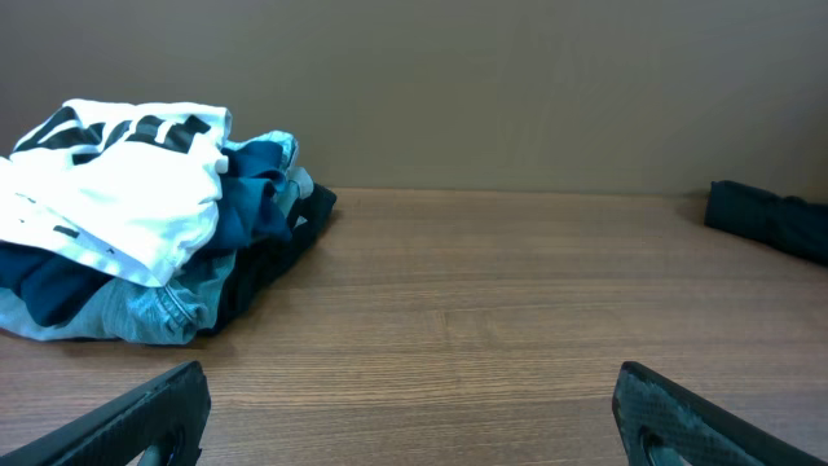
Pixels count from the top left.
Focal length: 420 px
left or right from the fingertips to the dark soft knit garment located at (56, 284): left
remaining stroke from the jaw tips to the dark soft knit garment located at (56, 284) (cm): 17.0
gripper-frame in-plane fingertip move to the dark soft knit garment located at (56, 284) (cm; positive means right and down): [-24.7, 8.4]
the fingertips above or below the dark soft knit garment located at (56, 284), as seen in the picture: below
